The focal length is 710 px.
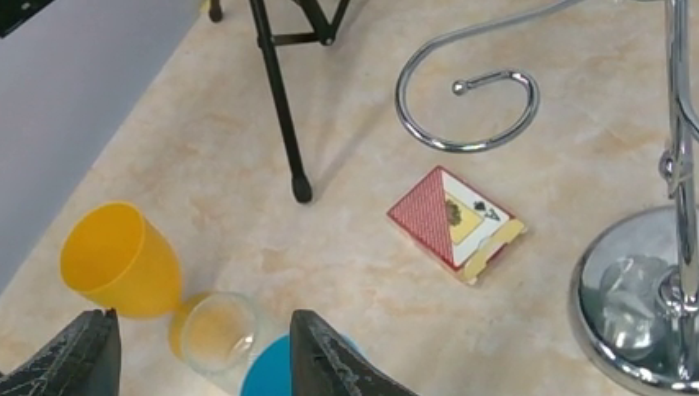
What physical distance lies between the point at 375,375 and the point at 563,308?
488 millimetres

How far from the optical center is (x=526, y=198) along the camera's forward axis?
629 millimetres

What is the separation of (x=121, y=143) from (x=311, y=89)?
25.8 cm

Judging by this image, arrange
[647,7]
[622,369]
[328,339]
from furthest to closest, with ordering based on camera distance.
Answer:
1. [647,7]
2. [622,369]
3. [328,339]

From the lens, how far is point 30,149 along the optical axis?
0.85 metres

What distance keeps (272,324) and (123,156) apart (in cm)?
33.9

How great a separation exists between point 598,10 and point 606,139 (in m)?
0.15

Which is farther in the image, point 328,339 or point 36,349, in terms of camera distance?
point 36,349

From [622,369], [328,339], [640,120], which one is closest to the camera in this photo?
[328,339]

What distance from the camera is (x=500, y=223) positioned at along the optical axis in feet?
1.97

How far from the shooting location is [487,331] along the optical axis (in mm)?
575

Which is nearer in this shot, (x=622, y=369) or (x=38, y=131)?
(x=622, y=369)

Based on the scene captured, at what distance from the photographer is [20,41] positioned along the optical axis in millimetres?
803

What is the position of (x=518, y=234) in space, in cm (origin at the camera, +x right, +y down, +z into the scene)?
(13.0, 3.0, 59.6)

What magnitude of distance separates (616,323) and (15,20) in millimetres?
438

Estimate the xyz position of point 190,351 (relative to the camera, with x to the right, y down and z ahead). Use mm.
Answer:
(-150, 145, 651)

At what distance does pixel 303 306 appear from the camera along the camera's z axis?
2.111ft

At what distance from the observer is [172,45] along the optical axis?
3.159ft

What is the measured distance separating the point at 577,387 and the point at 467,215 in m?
0.16

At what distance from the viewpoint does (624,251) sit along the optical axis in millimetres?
555

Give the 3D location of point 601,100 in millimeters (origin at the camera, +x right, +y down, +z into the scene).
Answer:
(211, -83, 658)

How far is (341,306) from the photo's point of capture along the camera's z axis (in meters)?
0.63

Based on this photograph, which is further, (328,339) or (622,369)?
(622,369)
